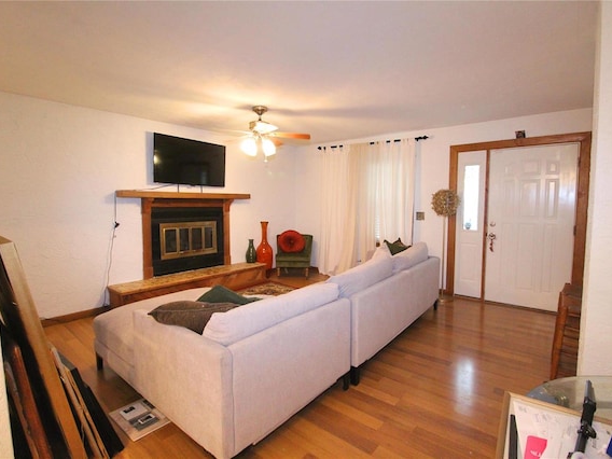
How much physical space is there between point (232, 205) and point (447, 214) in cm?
332

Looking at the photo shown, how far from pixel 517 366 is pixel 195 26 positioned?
3.50m

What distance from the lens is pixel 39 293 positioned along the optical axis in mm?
3458

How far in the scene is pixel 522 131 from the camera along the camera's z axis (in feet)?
13.1

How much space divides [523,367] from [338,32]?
2.96m

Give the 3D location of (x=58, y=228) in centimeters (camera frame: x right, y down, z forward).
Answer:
(-275, 0, 356)

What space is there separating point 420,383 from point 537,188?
304cm

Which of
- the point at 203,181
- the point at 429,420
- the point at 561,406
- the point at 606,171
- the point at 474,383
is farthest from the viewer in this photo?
the point at 203,181

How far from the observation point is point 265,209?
19.3 ft

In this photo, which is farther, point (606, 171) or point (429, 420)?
point (429, 420)

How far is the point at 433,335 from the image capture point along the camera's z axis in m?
3.30

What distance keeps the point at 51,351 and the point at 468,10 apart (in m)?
2.92

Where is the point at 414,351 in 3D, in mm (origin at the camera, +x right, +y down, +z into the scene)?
(1002, 1131, 2954)

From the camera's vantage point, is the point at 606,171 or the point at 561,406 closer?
the point at 561,406

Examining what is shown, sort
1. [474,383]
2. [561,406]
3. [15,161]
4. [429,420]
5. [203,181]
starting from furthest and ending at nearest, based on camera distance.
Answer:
[203,181]
[15,161]
[474,383]
[429,420]
[561,406]

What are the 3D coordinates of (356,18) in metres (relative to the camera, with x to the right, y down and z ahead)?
(0.29, -1.23, 1.87)

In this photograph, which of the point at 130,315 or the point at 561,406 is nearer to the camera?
the point at 561,406

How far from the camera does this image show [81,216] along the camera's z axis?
12.2 feet

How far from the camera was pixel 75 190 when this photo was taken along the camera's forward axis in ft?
12.0

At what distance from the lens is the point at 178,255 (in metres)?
4.60

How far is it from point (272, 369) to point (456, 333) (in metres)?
2.41

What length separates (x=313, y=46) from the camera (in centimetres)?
221

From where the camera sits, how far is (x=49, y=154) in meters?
3.46
